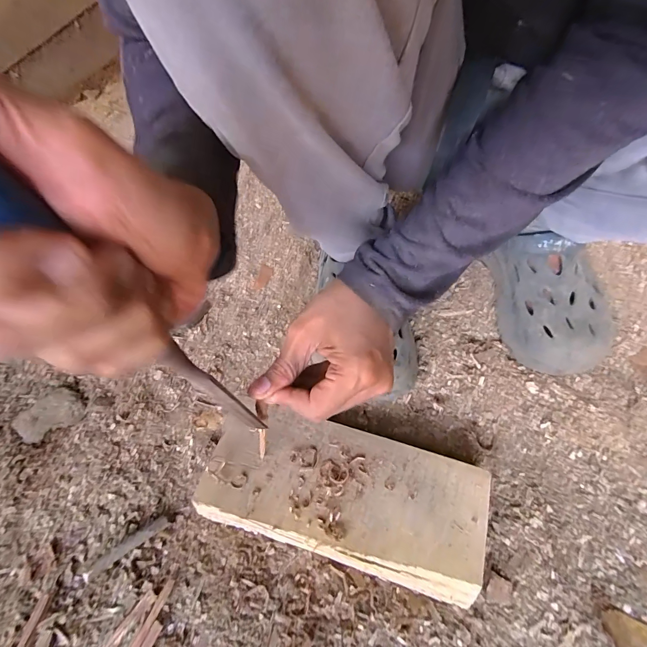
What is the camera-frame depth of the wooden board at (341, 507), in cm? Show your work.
Opposite edges: (212, 451), (486, 548)
Real span across the line of sight ≈ 27.8 cm
Span in the image = √((486 − 212)² + (548 − 451)²) = 291 px
Focal length ≈ 350 px
Depth = focal length × real span / span in the image = 350 × 27.8 / 291 = 33.4 cm
